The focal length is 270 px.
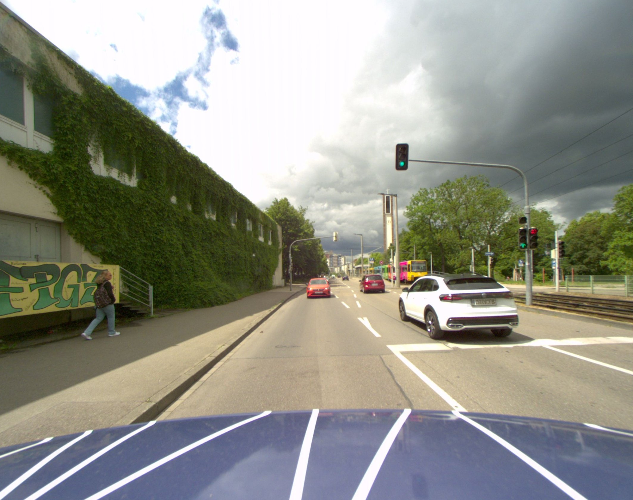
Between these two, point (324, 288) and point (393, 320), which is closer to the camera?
point (393, 320)

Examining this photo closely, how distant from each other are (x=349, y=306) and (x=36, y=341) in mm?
11726

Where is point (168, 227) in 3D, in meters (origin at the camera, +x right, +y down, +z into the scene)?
(-6.92, -0.99, 12.82)

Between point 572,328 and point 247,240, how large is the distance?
2121 cm

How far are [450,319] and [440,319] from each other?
59 centimetres

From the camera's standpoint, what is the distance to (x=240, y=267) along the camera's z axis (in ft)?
69.3

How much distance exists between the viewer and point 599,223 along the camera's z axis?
62.3 meters

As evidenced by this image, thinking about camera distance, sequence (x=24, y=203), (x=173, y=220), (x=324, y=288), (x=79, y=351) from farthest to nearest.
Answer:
(x=324, y=288)
(x=173, y=220)
(x=24, y=203)
(x=79, y=351)

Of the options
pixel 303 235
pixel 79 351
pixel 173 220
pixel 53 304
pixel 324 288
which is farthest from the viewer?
pixel 303 235

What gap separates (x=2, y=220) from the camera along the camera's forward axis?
281 inches

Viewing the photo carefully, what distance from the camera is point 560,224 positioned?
150 ft

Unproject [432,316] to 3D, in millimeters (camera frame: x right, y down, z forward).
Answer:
(2672, 1542, 6126)

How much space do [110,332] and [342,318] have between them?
24.0 ft

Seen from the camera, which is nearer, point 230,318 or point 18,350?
point 18,350

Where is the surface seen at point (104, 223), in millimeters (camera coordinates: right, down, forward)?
(-7331, -888, 9510)

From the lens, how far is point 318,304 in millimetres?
16283

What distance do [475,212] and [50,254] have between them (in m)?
49.7

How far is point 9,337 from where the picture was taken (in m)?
6.71

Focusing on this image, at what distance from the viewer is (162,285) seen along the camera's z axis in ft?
39.1

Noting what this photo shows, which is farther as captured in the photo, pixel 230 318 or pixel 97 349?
pixel 230 318

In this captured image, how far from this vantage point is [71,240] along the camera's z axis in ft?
27.9

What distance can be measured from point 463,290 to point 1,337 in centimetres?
1085

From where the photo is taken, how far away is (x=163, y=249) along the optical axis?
1204 centimetres
